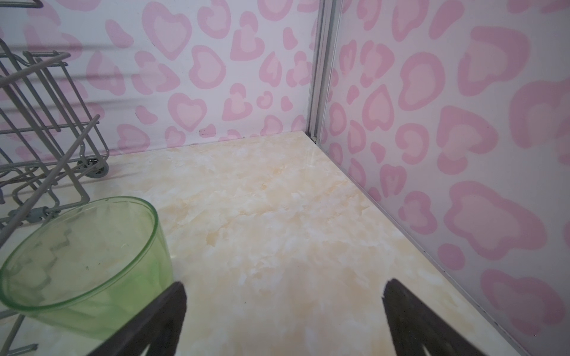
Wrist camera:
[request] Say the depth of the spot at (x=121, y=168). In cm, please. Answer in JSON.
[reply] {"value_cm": 34.7}
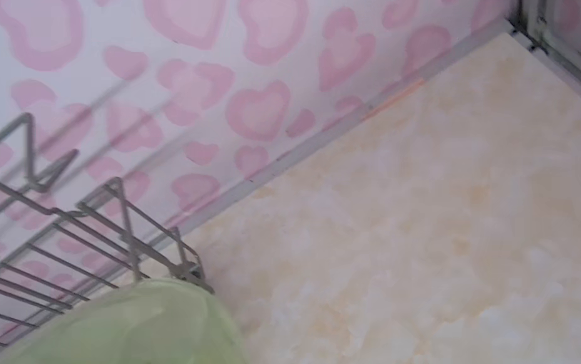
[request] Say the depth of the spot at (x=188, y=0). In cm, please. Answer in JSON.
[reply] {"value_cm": 37.0}
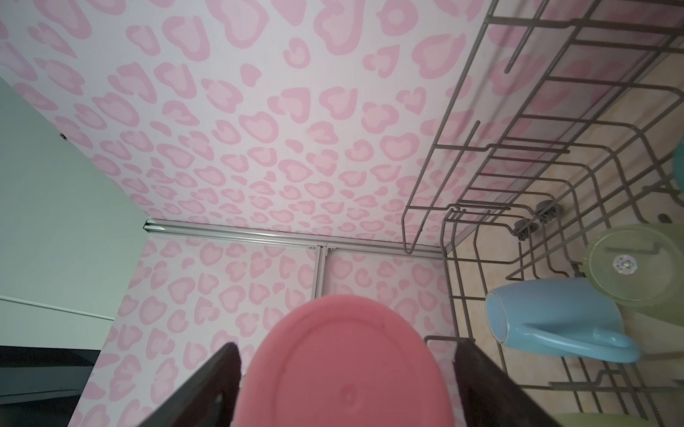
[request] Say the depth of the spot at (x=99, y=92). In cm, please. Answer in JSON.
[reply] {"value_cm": 43.6}
